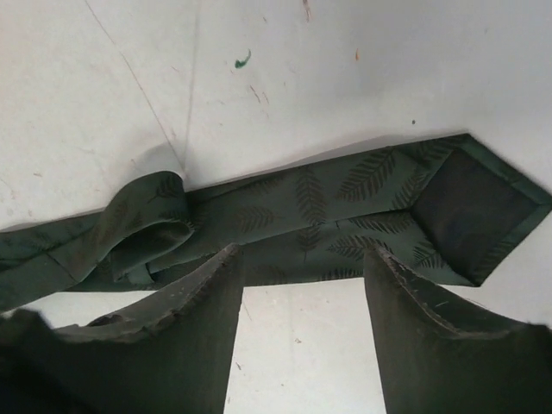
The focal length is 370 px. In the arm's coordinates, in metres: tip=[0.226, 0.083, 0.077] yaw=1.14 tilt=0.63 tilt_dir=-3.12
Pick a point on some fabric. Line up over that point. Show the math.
Fabric: at (315, 211)
Spot straight below the gripper: (337, 205)
Error right in the picture ≈ -0.013 m
Error up in the picture ≈ -0.005 m
Picture right, in the arm's axes = (cos(yaw), sin(yaw)) = (cos(1.14), sin(1.14)) = (0.418, 0.909)
Picture up, in the arm's axes = (-sin(yaw), cos(yaw)) = (-0.909, 0.418)
Move = error right * picture right + error up * picture up = -0.013 * (0.418, 0.909) + (-0.005) * (-0.909, 0.418) = (-0.001, -0.014) m
New position = tip + move = (0.226, 0.083) + (-0.001, -0.014) = (0.225, 0.069) m
Length of the move = sqrt((-0.001)^2 + (-0.014)^2) = 0.014 m
Lined up before moving (within 0.02 m)? 0.014 < 0.02, so yes
